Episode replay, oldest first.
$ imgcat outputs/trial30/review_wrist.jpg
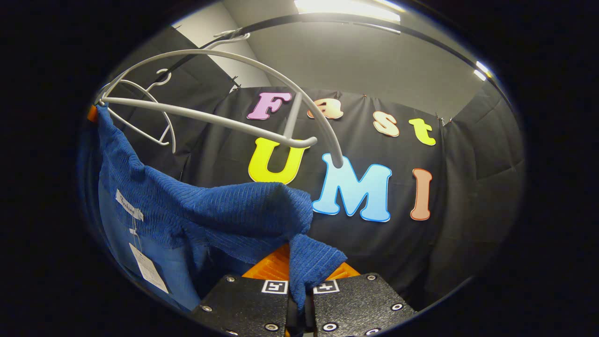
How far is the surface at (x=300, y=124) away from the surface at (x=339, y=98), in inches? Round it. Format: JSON {"value_in": 15}
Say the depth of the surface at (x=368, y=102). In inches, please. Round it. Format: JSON {"value_in": 35}
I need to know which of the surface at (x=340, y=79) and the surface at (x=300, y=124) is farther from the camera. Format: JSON {"value": "surface at (x=340, y=79)"}
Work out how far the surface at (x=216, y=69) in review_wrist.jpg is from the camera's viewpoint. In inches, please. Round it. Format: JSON {"value_in": 34}
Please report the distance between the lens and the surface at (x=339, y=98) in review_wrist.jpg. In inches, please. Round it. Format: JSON {"value_in": 36}
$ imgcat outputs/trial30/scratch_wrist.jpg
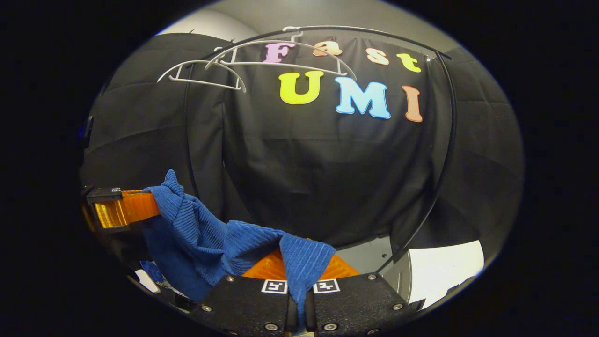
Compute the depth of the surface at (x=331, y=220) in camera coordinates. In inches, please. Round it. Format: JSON {"value_in": 38}
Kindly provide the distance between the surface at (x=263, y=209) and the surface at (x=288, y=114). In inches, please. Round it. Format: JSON {"value_in": 28}
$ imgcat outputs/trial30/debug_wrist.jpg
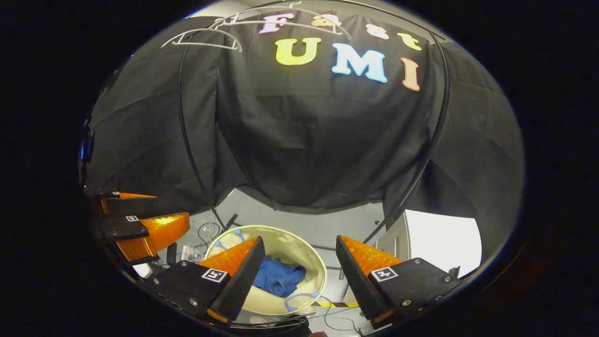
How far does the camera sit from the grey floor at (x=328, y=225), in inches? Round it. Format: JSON {"value_in": 42}
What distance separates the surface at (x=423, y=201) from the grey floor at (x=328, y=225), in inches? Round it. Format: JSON {"value_in": 30}
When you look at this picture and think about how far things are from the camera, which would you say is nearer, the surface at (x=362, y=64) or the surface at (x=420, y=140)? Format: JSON {"value": "surface at (x=362, y=64)"}
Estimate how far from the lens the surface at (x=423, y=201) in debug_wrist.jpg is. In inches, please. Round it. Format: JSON {"value_in": 32}
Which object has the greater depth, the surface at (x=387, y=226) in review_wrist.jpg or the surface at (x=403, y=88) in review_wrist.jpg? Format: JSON {"value": "surface at (x=403, y=88) in review_wrist.jpg"}
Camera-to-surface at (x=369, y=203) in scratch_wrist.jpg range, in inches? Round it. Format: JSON {"value_in": 36}
